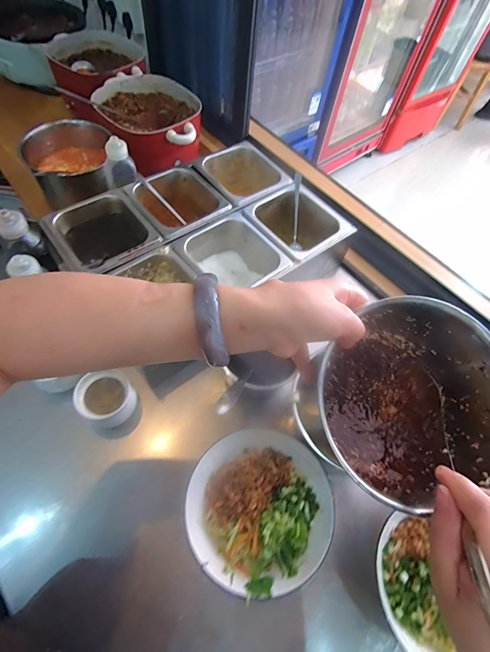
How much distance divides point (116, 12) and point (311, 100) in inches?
37.77

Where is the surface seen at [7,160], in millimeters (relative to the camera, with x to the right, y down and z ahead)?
(-568, -397, 804)

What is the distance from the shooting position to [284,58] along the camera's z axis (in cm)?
149.3

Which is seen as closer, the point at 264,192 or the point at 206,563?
the point at 206,563

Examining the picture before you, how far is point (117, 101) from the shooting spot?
84.0cm

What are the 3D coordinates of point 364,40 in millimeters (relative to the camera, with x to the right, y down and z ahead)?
(610, -1458, 1713)

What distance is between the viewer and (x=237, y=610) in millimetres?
468

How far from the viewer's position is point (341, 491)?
0.56m

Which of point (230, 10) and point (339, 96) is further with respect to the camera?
point (339, 96)

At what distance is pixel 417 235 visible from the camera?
2378mm

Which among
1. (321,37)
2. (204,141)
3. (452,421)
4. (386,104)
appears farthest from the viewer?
(386,104)

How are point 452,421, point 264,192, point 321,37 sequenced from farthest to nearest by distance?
point 321,37 → point 264,192 → point 452,421

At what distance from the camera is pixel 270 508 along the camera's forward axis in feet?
1.50

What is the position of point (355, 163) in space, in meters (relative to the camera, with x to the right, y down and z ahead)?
(0.781, -1.151, 2.381)

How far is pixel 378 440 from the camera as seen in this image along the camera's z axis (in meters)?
0.35

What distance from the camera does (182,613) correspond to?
460 millimetres

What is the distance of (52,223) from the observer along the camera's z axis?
629mm

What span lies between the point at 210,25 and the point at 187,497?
3.495 ft

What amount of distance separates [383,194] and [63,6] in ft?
6.78

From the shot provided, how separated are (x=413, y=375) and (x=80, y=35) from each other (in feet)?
4.11

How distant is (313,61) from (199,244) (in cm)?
149.8

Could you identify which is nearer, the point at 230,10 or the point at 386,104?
the point at 230,10

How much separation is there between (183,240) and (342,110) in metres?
1.92
